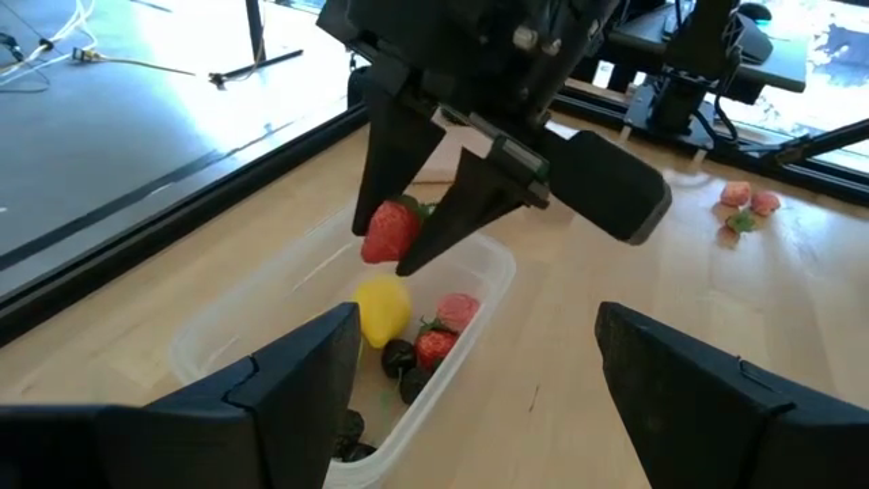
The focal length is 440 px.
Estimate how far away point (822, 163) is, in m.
0.590
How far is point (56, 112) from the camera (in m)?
1.953
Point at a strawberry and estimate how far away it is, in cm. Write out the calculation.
Pixel: (399, 215)
Edge pixels: (375, 262), (410, 197)
Apparent size = sqrt((410 - 375)^2 + (262 - 197)^2) = 74 px
True size ≈ 3.8 cm
Distance from the camera = focal length * true size / apparent size = 440 * 3.8 / 74 = 22.6 cm
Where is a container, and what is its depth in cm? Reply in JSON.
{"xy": [306, 280], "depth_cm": 26.8}
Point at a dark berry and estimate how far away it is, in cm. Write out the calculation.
Pixel: (399, 353)
Edge pixels: (399, 340), (399, 375)
Apparent size = 375 - 340 = 35 px
True size ≈ 2.3 cm
Distance from the camera = focal length * true size / apparent size = 440 * 2.3 / 35 = 28.9 cm
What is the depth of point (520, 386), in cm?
30.5
